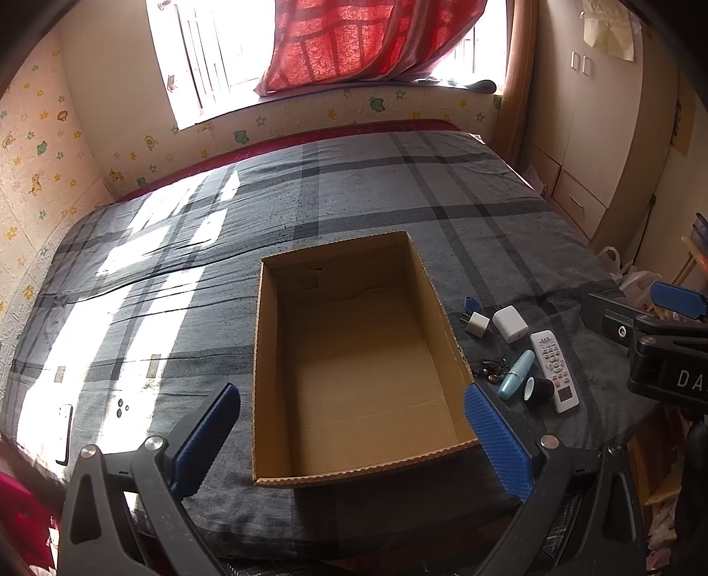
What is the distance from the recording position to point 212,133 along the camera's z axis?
1.062 metres

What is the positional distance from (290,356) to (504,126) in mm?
1579

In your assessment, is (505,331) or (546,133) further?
(546,133)

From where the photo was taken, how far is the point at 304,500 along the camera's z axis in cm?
26.7

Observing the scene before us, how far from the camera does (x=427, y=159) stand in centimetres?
75.0

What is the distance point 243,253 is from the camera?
57.4cm

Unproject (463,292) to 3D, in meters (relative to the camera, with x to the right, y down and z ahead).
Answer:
(0.194, -0.025, 0.438)

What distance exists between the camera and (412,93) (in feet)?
3.369

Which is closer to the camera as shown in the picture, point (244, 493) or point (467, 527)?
point (467, 527)

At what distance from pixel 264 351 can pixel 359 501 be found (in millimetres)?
214

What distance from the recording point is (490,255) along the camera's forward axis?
1.576 feet

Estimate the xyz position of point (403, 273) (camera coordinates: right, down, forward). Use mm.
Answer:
(86, -53, 431)

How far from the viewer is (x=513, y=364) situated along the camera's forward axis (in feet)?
1.141

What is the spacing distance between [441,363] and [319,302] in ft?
0.723

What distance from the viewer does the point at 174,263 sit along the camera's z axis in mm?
594

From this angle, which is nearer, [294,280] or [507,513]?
[507,513]

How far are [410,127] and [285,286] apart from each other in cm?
110.7
